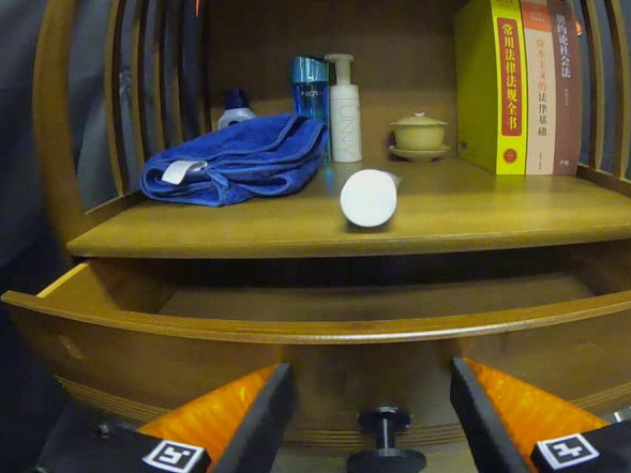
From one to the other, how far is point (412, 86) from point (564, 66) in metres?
0.241

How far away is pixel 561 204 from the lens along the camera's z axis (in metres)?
0.241

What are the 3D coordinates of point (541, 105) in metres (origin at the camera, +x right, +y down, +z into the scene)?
(0.255, -0.177, 0.317)

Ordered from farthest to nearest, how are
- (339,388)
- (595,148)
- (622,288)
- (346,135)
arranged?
(346,135) > (595,148) > (622,288) > (339,388)

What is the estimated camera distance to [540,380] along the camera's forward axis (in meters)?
0.134

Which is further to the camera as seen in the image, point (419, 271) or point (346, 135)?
point (346, 135)

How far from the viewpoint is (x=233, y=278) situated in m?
0.416

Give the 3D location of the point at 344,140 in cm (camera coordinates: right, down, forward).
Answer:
(3.9, -15.8, 48.7)

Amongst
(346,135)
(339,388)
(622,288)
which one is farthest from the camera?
(346,135)

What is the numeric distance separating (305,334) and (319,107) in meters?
0.407

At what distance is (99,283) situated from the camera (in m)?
0.274

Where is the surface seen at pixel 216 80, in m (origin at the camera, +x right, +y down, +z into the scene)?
(-0.176, -0.294, 0.518)

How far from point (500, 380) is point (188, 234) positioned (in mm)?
233

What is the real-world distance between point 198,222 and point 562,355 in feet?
0.911

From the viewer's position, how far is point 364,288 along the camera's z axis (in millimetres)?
364

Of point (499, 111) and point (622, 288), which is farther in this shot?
point (499, 111)

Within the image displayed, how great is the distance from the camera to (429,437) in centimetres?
14.8

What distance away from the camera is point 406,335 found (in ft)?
0.437

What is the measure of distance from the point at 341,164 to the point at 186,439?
44.1 centimetres

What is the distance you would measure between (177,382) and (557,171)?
1.475 ft

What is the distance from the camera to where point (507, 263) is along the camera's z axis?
371mm

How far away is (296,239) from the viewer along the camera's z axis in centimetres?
23.0

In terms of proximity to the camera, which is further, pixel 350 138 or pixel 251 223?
pixel 350 138
